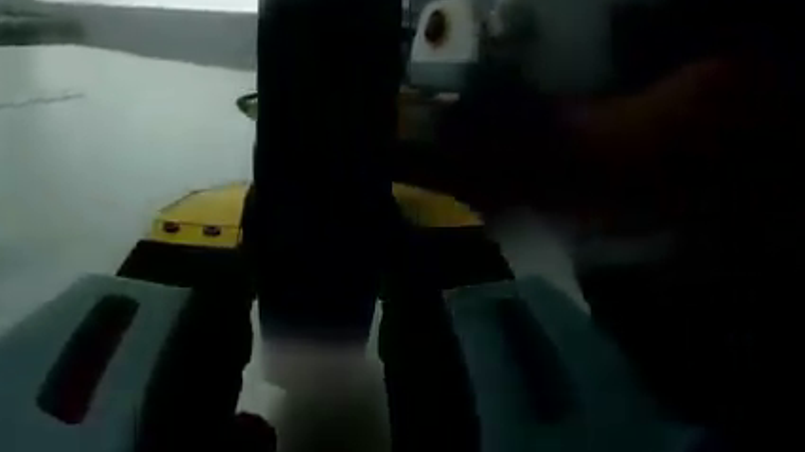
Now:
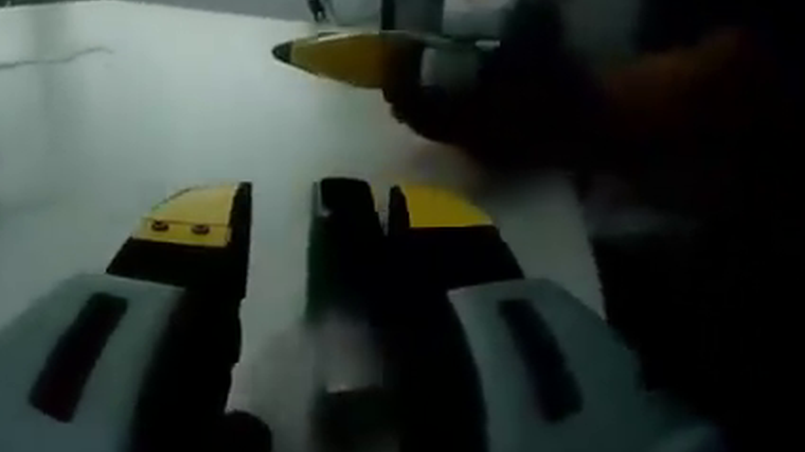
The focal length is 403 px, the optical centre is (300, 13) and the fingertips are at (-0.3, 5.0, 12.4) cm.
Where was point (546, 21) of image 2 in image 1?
[512, 72]
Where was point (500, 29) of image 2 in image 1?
[465, 80]
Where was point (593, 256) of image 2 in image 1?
[577, 280]
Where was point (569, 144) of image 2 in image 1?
[544, 182]
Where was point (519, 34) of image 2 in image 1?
[486, 83]
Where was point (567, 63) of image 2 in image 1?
[541, 104]
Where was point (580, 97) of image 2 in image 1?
[553, 141]
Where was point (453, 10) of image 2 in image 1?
[419, 60]
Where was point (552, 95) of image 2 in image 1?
[525, 140]
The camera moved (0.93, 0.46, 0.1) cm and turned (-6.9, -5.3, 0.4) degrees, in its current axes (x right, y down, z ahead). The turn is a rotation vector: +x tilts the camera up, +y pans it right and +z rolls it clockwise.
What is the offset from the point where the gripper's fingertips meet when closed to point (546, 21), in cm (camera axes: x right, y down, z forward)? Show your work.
Match in image 1: (512, 72)
Lens distortion: too large to triangulate
Estimated depth: about 22.3 cm
Right of the camera: about 15.7 cm
Down from the camera: about 0.5 cm
From the fingertips = (right, down, depth) - fingertips = (15.7, 0.5, 22.3) - (-0.3, 5.0, 12.4) = (16.0, -4.5, 9.9) cm
If I closed now, would that point be between the fingertips? no
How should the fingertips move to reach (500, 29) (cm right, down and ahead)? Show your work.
Match in image 1: (465, 80)
Lens distortion: too large to triangulate
Estimated depth: about 22.2 cm
Right of the camera: about 12.1 cm
Down from the camera: about 1.0 cm
From the fingertips = (right, down, depth) - fingertips = (12.1, 1.0, 22.2) - (-0.3, 5.0, 12.4) = (12.4, -4.0, 9.8) cm
If I closed now, would that point be between the fingertips? no
